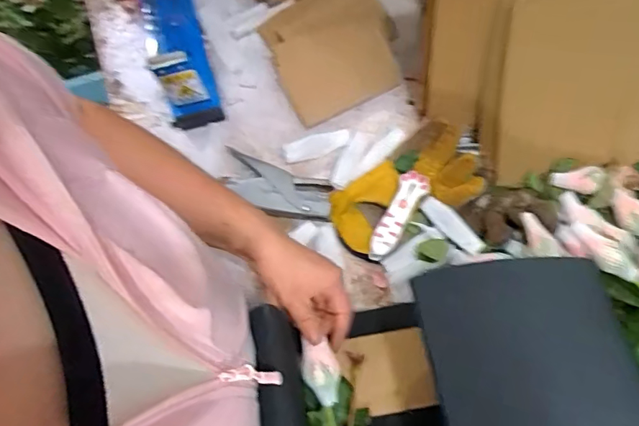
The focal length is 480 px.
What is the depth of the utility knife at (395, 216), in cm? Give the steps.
Opposite edges: (420, 173), (376, 261)
Actual size parallel to the image plane ≈ 11.7 cm
Size in the image = sqrt((420 - 376)^2 + (261 - 173)^2) = 98 px
Depth = focal length * actual size / size in the image = 480 * 11.7 / 98 = 57.3 cm
